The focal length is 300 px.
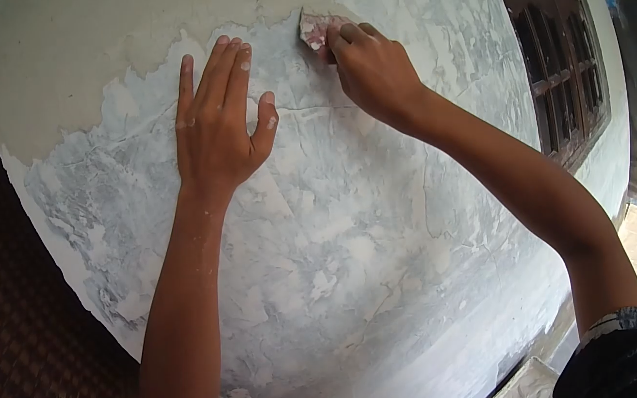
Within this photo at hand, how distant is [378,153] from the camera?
0.397 meters

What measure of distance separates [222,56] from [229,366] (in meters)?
0.394

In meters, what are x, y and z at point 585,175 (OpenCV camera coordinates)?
(0.994, -0.129, 0.778)

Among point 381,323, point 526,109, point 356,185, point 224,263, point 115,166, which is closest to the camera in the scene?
point 115,166

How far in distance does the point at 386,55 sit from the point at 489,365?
0.922 metres

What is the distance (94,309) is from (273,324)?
0.801 feet

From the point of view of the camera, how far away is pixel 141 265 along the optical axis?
0.294 meters

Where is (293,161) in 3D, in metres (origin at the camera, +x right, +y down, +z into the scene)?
(-0.029, -0.045, 0.352)

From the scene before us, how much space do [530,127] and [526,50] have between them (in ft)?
0.802

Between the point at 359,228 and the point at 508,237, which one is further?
the point at 508,237

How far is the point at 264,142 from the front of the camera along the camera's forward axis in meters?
0.275

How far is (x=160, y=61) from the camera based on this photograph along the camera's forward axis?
0.861ft

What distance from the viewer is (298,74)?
0.331m

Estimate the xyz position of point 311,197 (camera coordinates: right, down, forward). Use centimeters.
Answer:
(-0.8, -0.2, 37.2)

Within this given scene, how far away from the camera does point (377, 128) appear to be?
38.8 centimetres

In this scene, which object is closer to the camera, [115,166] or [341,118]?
[115,166]

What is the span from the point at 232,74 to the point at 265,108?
46 mm

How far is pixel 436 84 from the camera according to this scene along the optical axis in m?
0.418

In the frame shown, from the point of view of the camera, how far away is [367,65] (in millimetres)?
263

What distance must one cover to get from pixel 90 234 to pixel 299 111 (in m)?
0.282

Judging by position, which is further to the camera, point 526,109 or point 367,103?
point 526,109

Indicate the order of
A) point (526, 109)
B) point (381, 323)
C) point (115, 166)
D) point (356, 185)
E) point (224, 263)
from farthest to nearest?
point (526, 109), point (381, 323), point (356, 185), point (224, 263), point (115, 166)

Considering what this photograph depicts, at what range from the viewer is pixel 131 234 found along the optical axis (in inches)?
11.21
